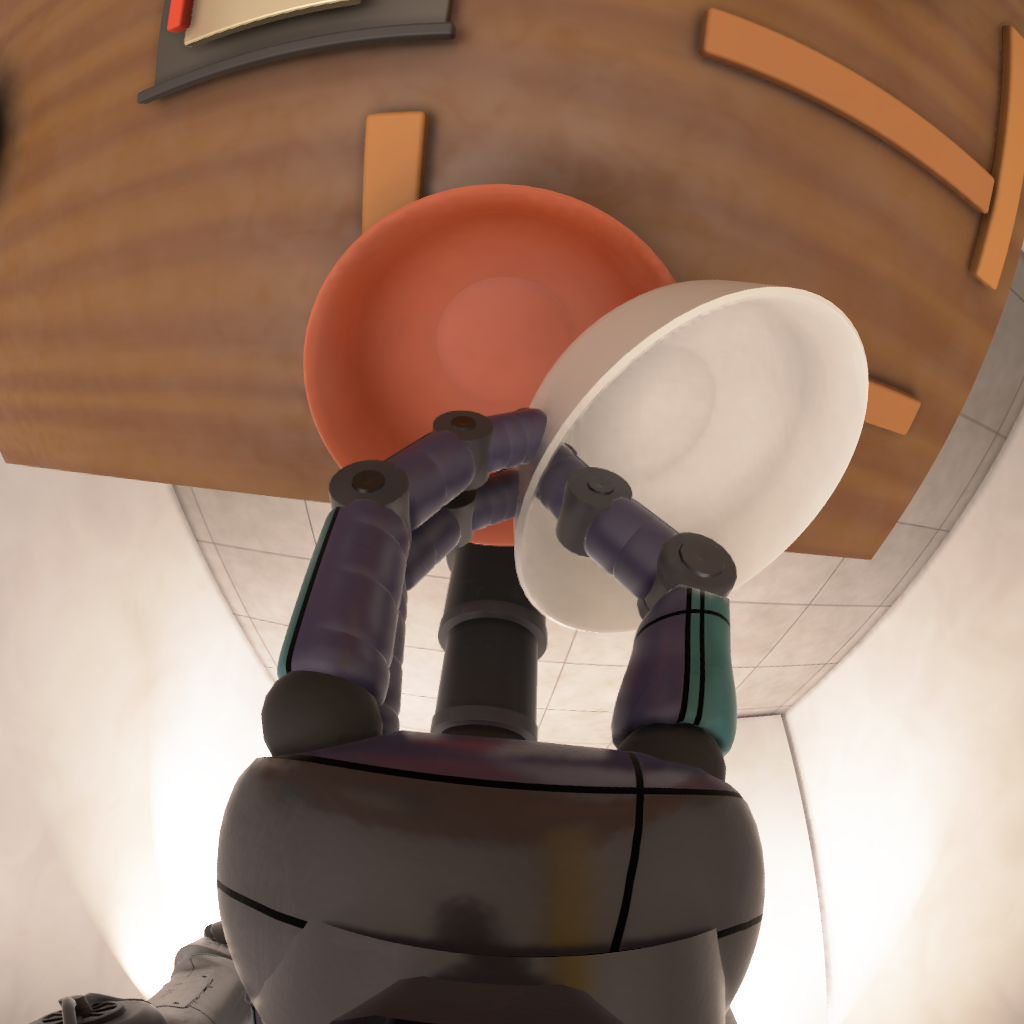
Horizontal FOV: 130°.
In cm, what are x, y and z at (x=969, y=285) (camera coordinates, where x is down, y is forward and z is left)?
(-15.7, 16.6, -31.8)

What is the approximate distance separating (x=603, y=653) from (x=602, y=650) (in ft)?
0.085

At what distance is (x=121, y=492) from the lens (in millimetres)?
1082

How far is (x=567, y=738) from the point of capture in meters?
2.515

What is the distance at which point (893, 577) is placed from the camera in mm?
1506

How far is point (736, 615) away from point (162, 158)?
1.998 m

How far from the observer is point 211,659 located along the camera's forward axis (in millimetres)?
1665

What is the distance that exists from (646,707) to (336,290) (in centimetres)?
17.9

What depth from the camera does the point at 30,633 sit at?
0.683 metres

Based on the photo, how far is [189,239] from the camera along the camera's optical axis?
0.191m

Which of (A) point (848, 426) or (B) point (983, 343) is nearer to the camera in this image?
(A) point (848, 426)

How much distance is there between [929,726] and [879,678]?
422 mm

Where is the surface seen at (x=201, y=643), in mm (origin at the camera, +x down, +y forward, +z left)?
(575, 1591, 1358)

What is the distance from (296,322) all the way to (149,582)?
160.6cm

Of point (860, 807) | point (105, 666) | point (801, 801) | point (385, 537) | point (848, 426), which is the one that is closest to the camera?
point (385, 537)

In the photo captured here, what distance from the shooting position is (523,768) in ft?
0.108

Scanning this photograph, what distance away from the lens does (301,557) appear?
5.117 feet

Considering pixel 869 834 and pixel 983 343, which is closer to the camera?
pixel 983 343

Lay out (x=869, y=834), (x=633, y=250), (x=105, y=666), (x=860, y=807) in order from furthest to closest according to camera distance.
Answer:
(x=860, y=807) > (x=869, y=834) > (x=105, y=666) > (x=633, y=250)

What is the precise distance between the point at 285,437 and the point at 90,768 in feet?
5.211

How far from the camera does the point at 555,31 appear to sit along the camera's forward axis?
12.5 centimetres

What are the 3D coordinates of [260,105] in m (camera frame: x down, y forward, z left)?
(-0.218, 0.144, 0.135)

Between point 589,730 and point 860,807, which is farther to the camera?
point 589,730
